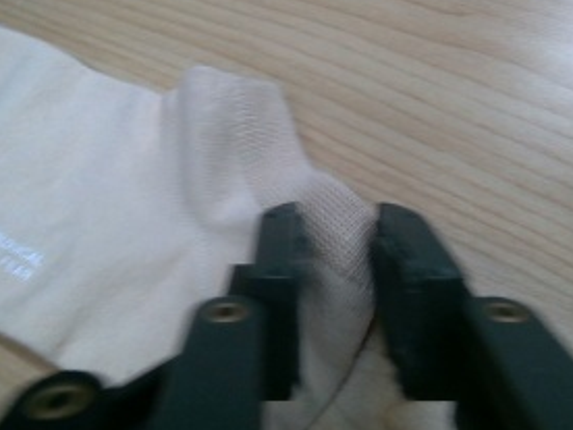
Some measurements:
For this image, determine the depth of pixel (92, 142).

12.3cm from the camera.

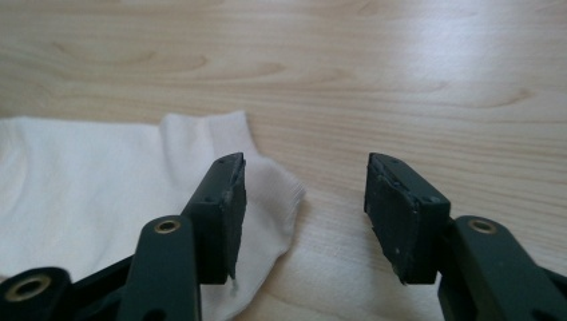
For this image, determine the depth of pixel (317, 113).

14.3cm from the camera.

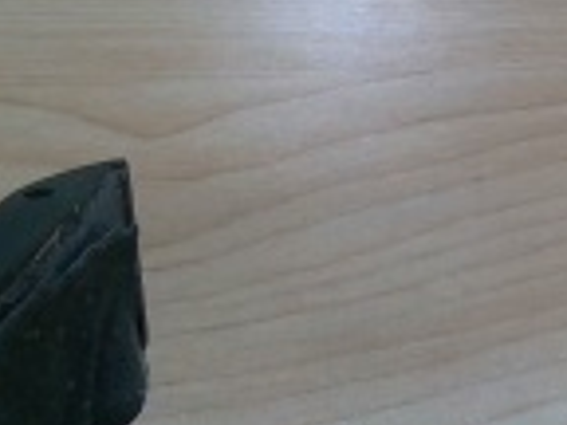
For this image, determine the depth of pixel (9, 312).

7.1cm from the camera.

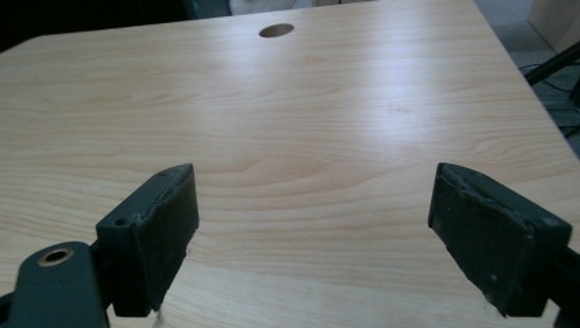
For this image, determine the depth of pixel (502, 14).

171.5cm from the camera.

